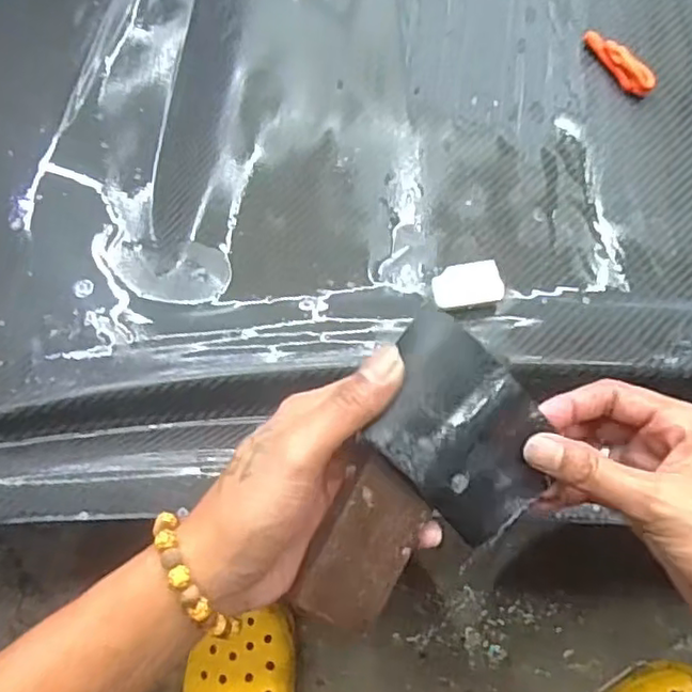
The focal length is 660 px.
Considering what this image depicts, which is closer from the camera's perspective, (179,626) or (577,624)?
(179,626)

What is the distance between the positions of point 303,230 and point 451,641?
0.46 metres

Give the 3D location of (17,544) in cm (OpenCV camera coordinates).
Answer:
(-36.4, 21.9, 73.3)

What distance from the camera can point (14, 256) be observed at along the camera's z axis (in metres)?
0.50

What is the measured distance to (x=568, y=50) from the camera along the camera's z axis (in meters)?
0.52

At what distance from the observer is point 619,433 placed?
1.174 ft

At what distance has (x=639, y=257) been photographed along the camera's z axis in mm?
494

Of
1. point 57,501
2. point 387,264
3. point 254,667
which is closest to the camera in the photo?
point 57,501

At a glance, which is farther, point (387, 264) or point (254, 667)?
point (254, 667)

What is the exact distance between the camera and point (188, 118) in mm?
524

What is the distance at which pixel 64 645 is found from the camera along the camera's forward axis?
27.7 centimetres

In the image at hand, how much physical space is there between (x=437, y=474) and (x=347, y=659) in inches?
17.26

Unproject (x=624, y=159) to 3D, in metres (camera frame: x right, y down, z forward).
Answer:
(0.211, -0.142, 0.507)

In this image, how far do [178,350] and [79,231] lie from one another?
13.4cm

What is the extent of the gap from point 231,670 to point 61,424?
32.0 cm

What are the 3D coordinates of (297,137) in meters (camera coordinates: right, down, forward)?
(-0.038, -0.162, 0.508)

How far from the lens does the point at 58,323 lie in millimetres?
476

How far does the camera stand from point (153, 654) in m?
0.29

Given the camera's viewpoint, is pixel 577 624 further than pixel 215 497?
Yes

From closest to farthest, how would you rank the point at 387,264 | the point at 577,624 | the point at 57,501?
the point at 57,501
the point at 387,264
the point at 577,624

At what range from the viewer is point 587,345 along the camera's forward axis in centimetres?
46.9

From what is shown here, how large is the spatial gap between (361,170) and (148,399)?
23.1 cm

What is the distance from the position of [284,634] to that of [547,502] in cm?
39.8
